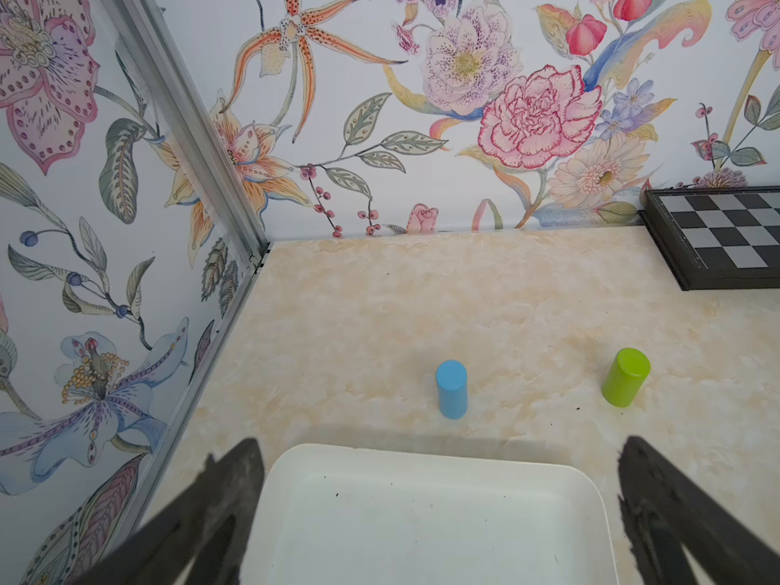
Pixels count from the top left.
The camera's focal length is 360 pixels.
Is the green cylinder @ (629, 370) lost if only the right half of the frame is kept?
no
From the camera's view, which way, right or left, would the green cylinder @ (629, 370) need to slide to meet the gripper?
left
